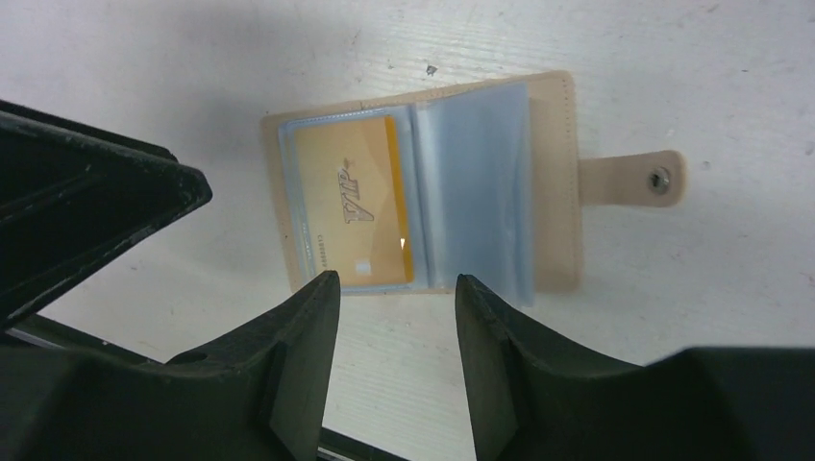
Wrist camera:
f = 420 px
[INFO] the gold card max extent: 3.4 inches.
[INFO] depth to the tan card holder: 7.5 inches.
